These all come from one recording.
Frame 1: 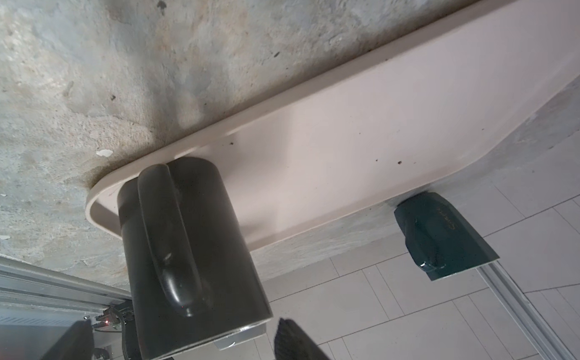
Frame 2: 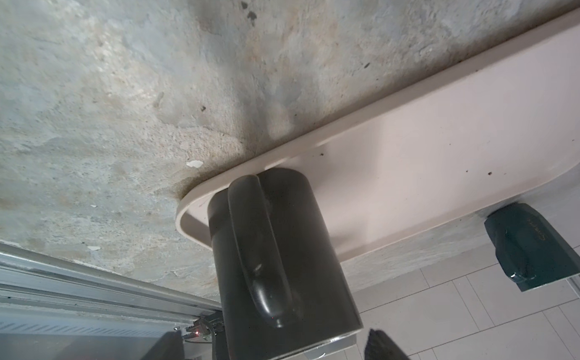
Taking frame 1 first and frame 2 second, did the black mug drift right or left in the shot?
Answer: right
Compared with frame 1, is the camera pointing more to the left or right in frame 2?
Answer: left
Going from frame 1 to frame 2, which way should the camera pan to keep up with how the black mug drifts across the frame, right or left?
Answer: right
